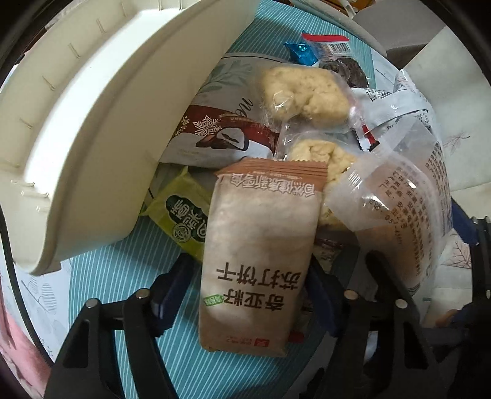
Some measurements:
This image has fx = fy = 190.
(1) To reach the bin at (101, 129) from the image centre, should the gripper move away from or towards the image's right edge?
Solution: Away from
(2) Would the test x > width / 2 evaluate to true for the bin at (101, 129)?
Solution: No
